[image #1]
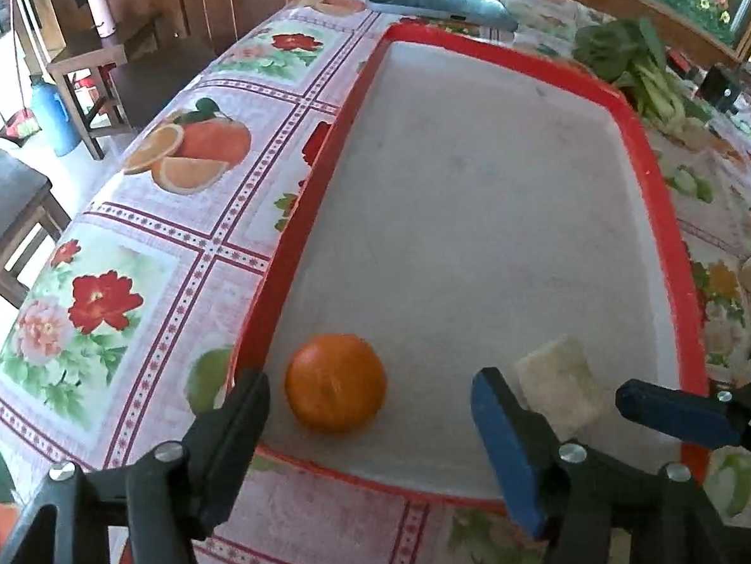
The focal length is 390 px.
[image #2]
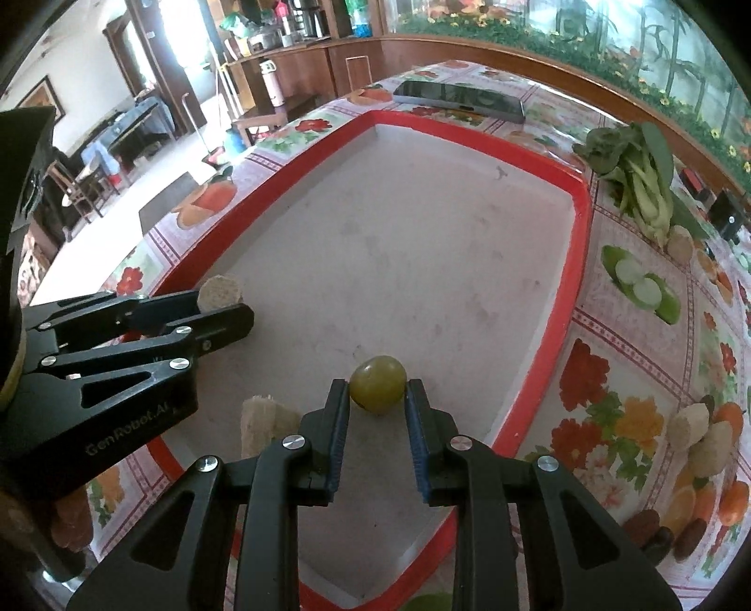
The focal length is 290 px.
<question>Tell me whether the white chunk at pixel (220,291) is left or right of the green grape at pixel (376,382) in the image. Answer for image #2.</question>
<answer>left</answer>
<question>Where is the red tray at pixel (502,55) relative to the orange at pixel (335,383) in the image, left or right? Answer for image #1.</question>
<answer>right</answer>
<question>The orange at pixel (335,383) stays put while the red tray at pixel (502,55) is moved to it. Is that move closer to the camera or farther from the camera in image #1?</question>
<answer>closer</answer>
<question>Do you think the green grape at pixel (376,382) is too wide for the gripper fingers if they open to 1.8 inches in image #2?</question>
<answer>no</answer>
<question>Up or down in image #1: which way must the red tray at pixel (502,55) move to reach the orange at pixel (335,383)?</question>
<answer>down</answer>
